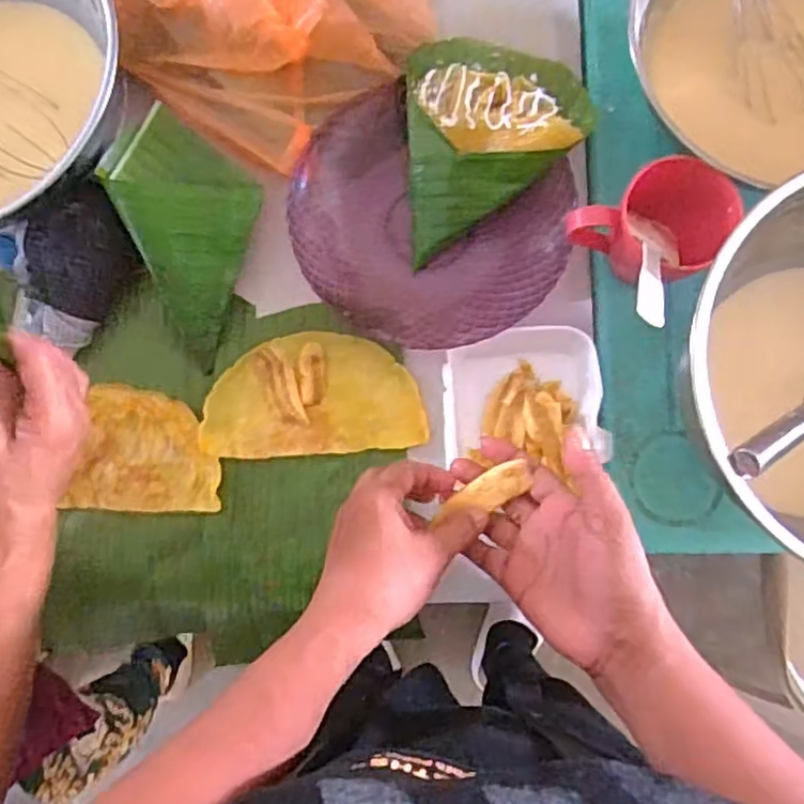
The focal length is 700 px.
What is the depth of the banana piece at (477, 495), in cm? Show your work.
Opposite edges: (434, 523), (527, 462)
Physical size ≈ 7.1 cm
Apparent size = √((527 - 434)² + (523 - 462)²) = 111 px
Depth = focal length × physical size / apparent size = 700 × 7.1 / 111 = 44.8 cm
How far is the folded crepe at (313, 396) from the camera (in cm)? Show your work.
Opposite edges: (198, 429), (427, 413)
Physical size ≈ 17.6 cm
Apparent size = √((427 - 198)² + (429 - 413)²) = 230 px
Depth = focal length × physical size / apparent size = 700 × 17.6 / 230 = 53.6 cm
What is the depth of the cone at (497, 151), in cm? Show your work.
Opposite edges: (423, 45), (423, 268)
Physical size ≈ 16.4 cm
Apparent size = 268 - 45 = 223 px
Depth = focal length × physical size / apparent size = 700 × 16.4 / 223 = 51.5 cm
